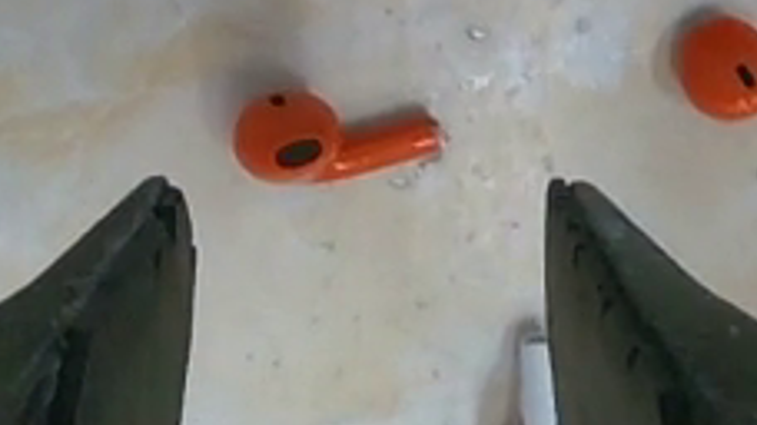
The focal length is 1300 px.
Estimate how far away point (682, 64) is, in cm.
20.6
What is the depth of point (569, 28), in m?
0.202
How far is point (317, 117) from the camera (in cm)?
18.8
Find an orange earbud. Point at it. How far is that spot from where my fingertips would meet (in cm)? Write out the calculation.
Where the fingertips would meet: pixel (370, 215), depth ≈ 14.9 cm
Orange earbud: pixel (290, 137), depth ≈ 18.7 cm
Ahead = object depth - fingertip depth = 18.7 - 14.9 = 3.8 cm
Right of the fingertips ≈ -1.1 cm
Down from the fingertips ≈ -0.6 cm
Total distance = √(ahead² + right² + down²) = √(3.8² + (-1.1)² + (-0.6)²) = 4.0 cm
